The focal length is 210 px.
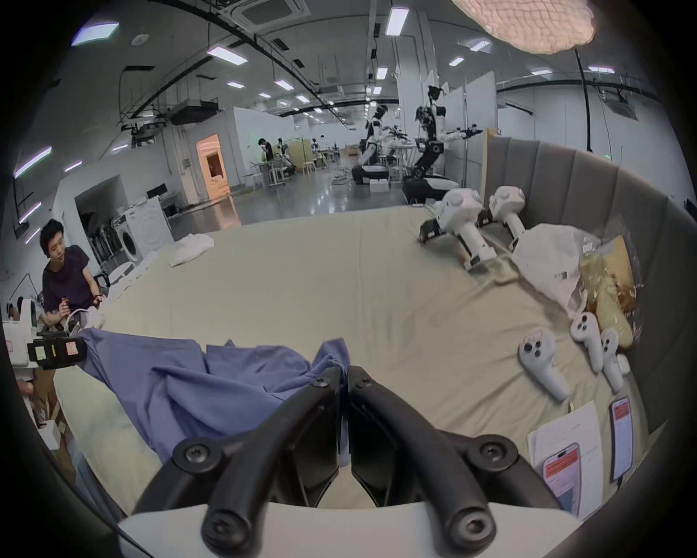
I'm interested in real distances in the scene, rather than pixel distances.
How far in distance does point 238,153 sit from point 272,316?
7.21m

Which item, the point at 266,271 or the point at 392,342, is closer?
the point at 392,342

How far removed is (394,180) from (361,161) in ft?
2.43

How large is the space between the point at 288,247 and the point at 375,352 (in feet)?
1.58

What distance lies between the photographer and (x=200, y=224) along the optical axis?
346.3 cm

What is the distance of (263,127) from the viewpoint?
539.7 cm

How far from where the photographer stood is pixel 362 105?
506.9 cm

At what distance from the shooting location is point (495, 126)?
147.4cm

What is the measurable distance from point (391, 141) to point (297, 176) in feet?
11.32

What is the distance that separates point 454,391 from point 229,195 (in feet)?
22.99

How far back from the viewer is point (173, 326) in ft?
1.29

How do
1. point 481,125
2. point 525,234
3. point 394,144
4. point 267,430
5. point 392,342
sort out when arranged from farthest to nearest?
point 394,144, point 481,125, point 525,234, point 392,342, point 267,430

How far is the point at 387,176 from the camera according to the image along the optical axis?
3.44m

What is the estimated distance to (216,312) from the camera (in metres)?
0.43

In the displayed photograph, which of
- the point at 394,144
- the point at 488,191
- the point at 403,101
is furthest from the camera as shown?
the point at 403,101

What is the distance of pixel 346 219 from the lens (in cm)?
82.5

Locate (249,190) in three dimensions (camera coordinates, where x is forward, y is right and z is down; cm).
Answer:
(529.0, -293.2, -262.6)

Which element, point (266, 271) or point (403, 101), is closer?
point (266, 271)

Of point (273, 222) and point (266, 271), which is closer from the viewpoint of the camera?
point (266, 271)

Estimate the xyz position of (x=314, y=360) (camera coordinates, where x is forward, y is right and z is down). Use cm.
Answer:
(30.9, -5.5, 12.8)

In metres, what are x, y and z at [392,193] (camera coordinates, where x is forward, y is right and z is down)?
(3.028, 0.683, -1.361)

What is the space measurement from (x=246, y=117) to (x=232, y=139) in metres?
0.90

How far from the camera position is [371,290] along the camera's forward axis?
44.4cm
